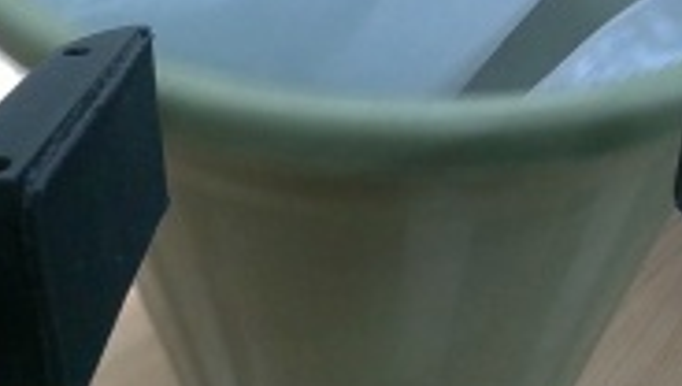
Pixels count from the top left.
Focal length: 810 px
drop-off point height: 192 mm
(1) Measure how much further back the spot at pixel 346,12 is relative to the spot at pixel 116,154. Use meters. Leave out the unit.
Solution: 0.078
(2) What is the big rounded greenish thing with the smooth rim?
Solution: A bucket or bin
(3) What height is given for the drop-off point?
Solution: The drop-off point height is given as 192 mm.
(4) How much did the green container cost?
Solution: Can't tell from the photo
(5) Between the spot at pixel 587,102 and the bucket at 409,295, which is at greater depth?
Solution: bucket at 409,295
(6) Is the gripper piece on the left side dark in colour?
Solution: Yes, it is a very dark, nearly black colour.
